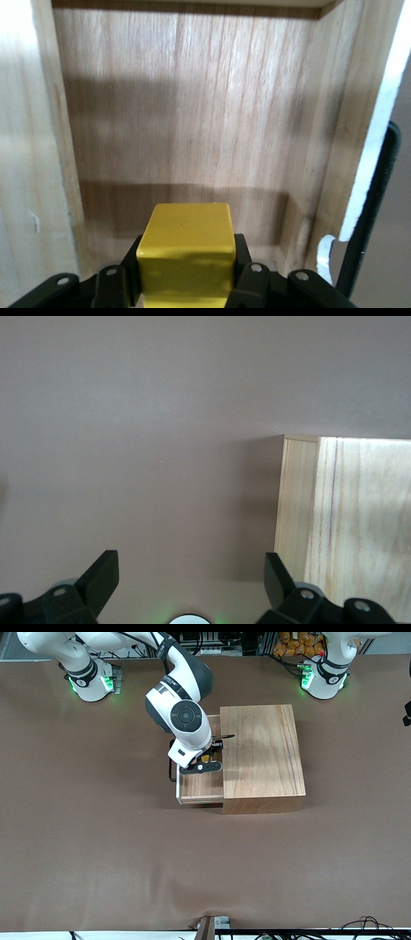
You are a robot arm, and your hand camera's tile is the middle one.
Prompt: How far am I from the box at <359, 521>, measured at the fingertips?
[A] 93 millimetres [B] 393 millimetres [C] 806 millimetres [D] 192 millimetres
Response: B

